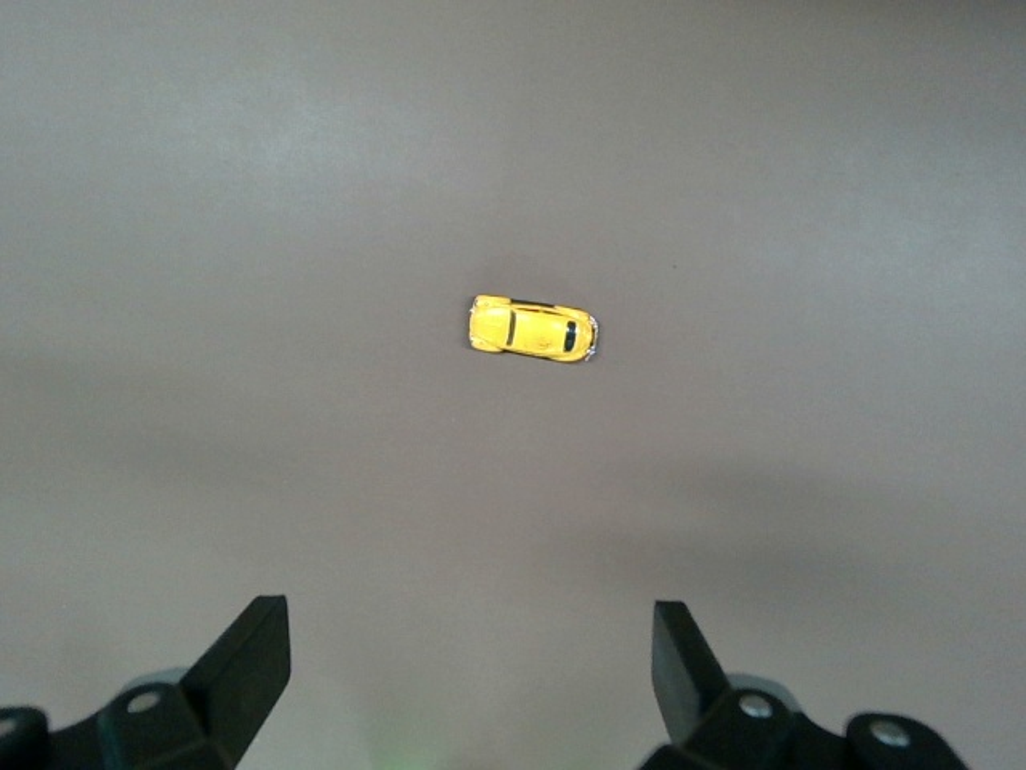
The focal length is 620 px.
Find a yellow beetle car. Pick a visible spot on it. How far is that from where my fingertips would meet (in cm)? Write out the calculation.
Where the fingertips would meet: at (476, 613), depth: about 16.4 cm
Yellow beetle car: at (539, 329), depth: about 51.4 cm
Ahead = object depth - fingertip depth = 51.4 - 16.4 = 35.0 cm
Right of the fingertips: about 2.9 cm
Down from the fingertips: about -10.7 cm
Straight-line distance = sqrt(ahead^2 + right^2 + down^2) = sqrt(35.0^2 + 2.9^2 + (-10.7)^2) = 36.7 cm
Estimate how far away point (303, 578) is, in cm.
60.6
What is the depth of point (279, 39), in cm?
51.8
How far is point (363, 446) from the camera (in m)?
0.58
